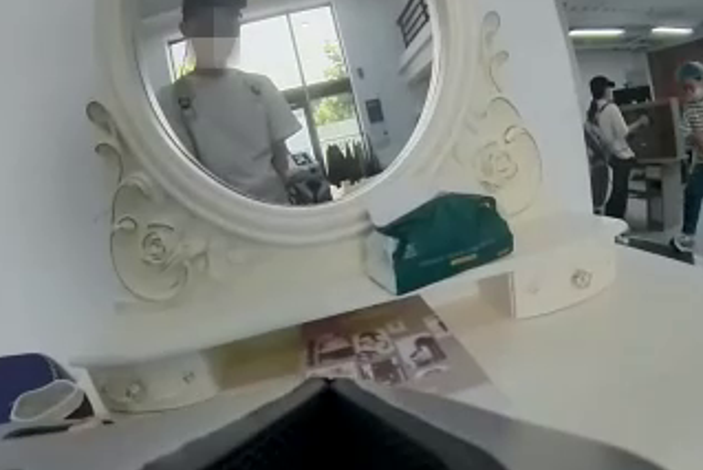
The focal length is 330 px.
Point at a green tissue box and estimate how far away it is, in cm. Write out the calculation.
Pixel: (437, 239)
Edges: (421, 204), (449, 278)
Apparent size = √((449 - 421)² + (278 - 204)²) = 79 px
Real size ≈ 8.3 cm
Distance from the camera = focal length · real size / apparent size = 330 · 8.3 / 79 = 34.7 cm
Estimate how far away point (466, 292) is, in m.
0.455
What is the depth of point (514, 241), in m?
0.388
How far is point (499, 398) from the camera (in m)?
0.221
